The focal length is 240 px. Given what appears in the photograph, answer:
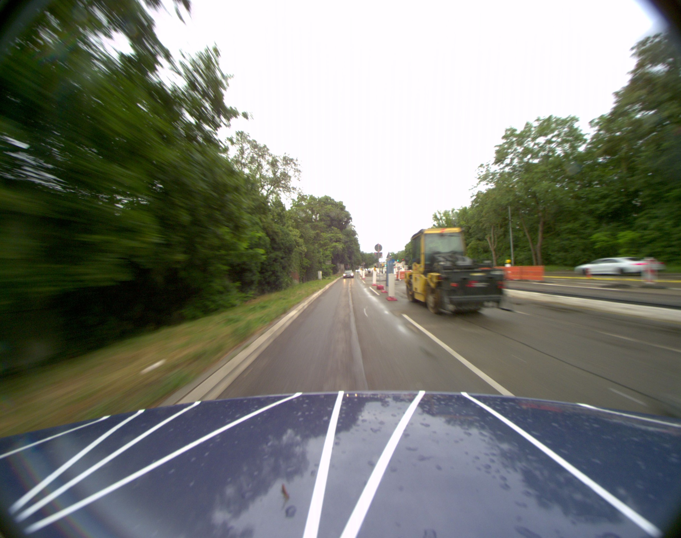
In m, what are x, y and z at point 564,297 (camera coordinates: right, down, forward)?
(9.42, 1.10, 10.13)

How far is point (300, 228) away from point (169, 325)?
26931mm

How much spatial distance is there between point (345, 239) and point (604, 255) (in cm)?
4680

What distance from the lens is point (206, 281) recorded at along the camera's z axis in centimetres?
1004

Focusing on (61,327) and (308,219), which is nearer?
(61,327)

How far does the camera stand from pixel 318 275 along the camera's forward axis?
40.1m

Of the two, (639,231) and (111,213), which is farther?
(639,231)

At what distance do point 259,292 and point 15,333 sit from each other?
11218mm

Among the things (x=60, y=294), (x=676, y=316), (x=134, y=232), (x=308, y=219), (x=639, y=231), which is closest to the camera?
(x=60, y=294)

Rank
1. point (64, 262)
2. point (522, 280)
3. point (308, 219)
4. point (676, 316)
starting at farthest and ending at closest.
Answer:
point (308, 219) → point (522, 280) → point (676, 316) → point (64, 262)

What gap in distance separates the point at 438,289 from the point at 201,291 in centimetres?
932

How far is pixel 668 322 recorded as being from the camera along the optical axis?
19.9 feet

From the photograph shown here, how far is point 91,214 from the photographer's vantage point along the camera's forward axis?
3.25 m

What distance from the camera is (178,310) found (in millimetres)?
10561

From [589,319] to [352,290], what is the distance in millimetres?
13202

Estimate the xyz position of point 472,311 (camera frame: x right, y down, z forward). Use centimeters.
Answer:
(400, 122, 733)

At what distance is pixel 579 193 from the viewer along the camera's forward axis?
25.0 meters

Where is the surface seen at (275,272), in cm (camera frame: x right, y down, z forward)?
(-456, 5, 1641)

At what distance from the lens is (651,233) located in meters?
19.3

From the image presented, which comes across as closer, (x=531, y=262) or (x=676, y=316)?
(x=676, y=316)

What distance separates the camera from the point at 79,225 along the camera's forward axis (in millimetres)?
3202

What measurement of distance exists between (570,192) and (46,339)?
40626 millimetres

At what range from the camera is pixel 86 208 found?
3265 mm
